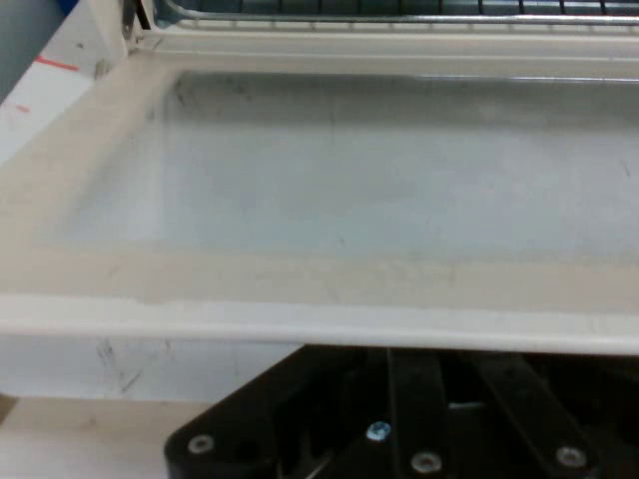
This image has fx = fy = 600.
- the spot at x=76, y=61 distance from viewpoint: 16.3in.
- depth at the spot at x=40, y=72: 16.2in.
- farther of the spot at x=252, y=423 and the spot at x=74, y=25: The spot at x=74, y=25.
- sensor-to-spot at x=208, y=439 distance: 4.3in.
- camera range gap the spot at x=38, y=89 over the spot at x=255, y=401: 11.2in.
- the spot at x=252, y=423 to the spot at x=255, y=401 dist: 0.3in.
